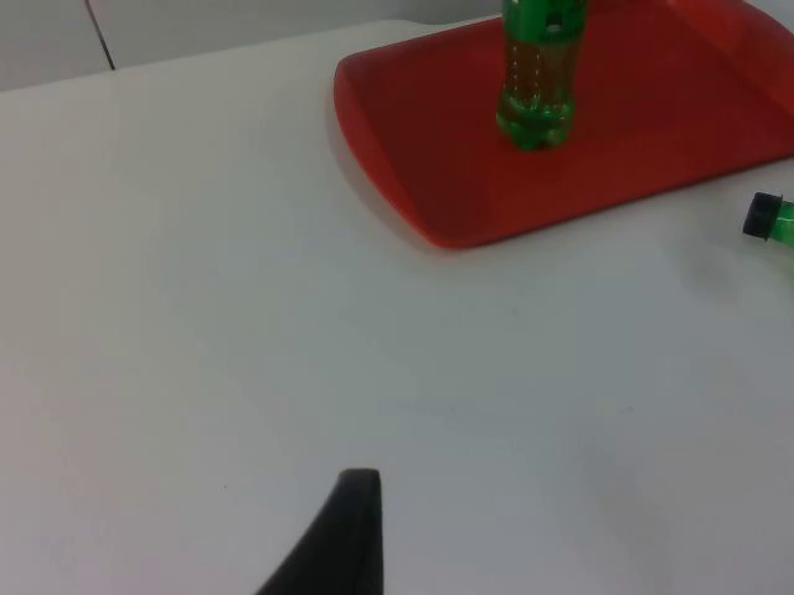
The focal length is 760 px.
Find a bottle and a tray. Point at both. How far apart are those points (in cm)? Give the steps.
Bottle: pixel (544, 30), depth ≈ 51.9 cm
Tray: pixel (685, 86), depth ≈ 64.9 cm
Gap across the image ≈ 14.4 cm
Depth gap = 64.9 − 51.9 = 13.0 cm
Straight-line distance = √(gap across the image² + depth gap²) = √(14.4² + 13.0²) = 19.4 cm
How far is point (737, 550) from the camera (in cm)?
39.9
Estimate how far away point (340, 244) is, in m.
0.552
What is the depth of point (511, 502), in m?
0.421
